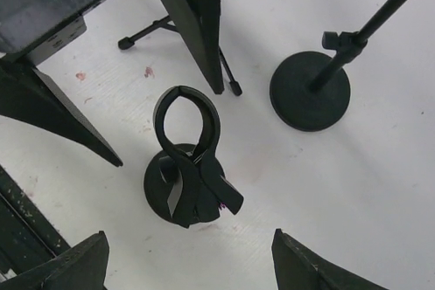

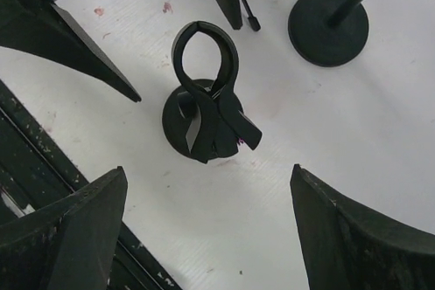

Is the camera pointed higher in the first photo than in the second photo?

yes

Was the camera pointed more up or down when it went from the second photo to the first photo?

up

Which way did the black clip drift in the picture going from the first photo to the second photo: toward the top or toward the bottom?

toward the top

